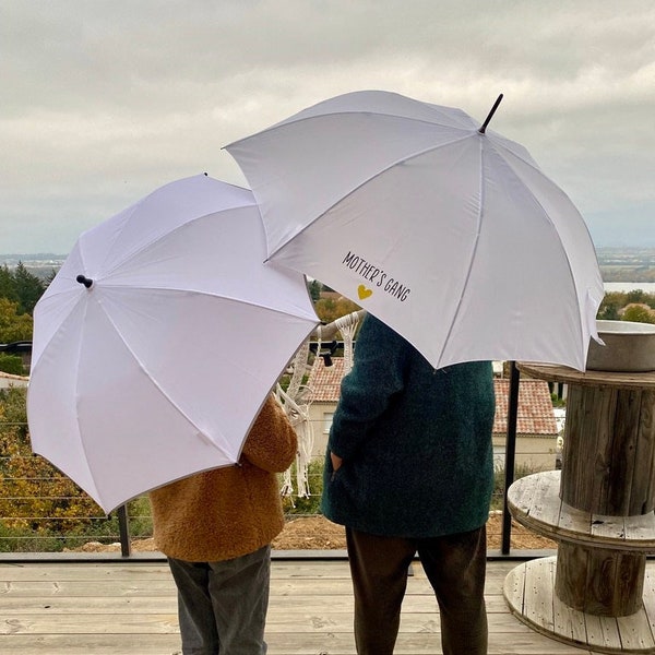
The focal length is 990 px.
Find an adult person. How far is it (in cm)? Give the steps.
Position in the image: (414, 485)
Edge pixels: (397, 334), (443, 652)
Size in the image = sqrt((443 - 397)^2 + (652 - 334)^2) = 321 px
Physical size ≈ 96.4 cm
Depth = focal length * physical size / size in the image = 990 * 96.4 / 321 = 297.3 cm
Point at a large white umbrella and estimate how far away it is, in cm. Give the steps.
Position in the image: (429, 228)
Edge pixels: (249, 137), (593, 320)
Size in the image = sqrt((593 - 249)^2 + (320 - 137)^2) = 390 px
Physical size ≈ 103.3 cm
Depth = focal length * physical size / size in the image = 990 * 103.3 / 390 = 262.2 cm
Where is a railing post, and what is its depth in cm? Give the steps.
Position in the image: (511, 457)
Edge pixels: (504, 554), (515, 364)
Size in the image = sqrt((515 - 504)^2 + (554 - 364)^2) = 190 px
Physical size ≈ 81.5 cm
Depth = focal length * physical size / size in the image = 990 * 81.5 / 190 = 424.7 cm
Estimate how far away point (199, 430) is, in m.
2.562
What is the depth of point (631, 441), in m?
3.721
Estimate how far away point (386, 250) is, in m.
2.595
